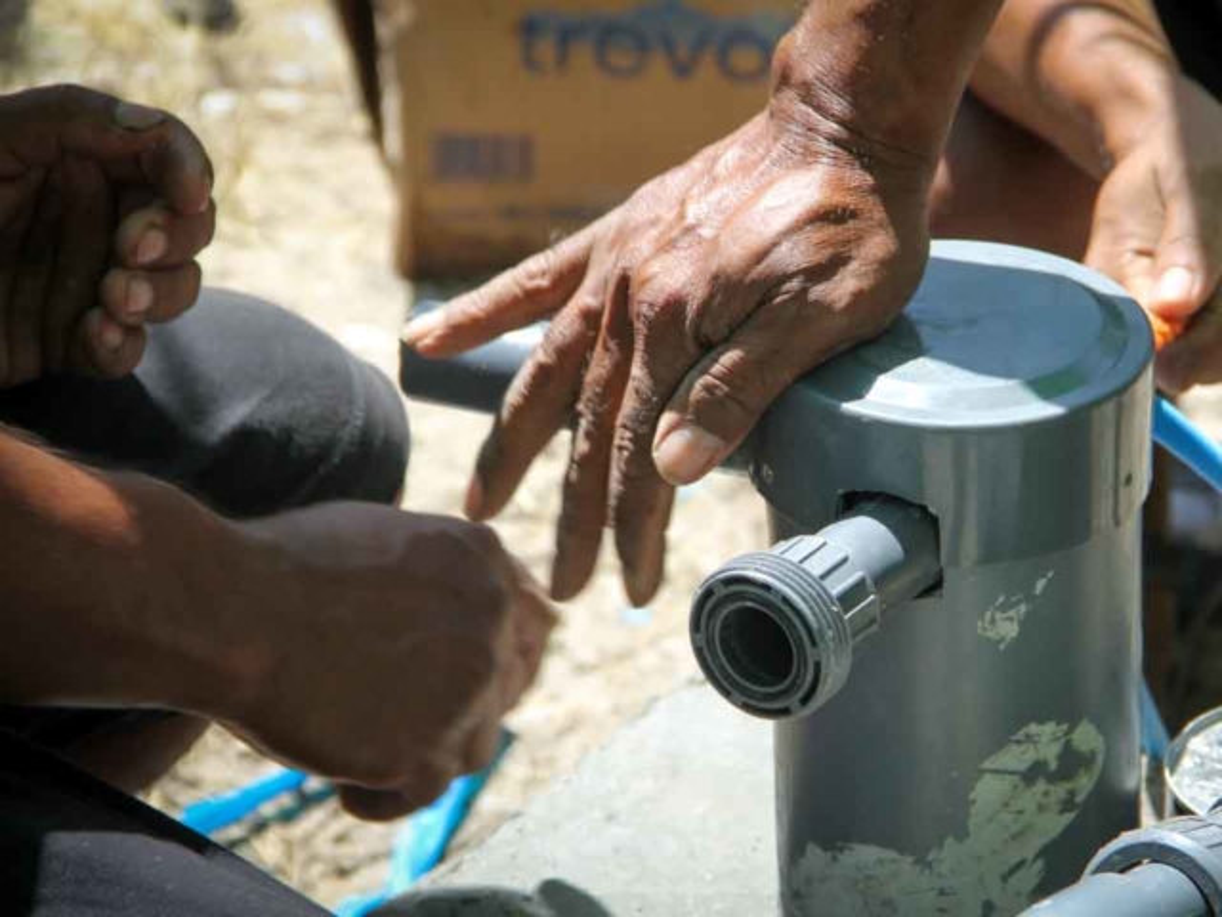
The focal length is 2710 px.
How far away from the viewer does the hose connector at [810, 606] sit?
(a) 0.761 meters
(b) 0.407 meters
a

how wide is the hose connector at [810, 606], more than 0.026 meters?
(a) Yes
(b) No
a

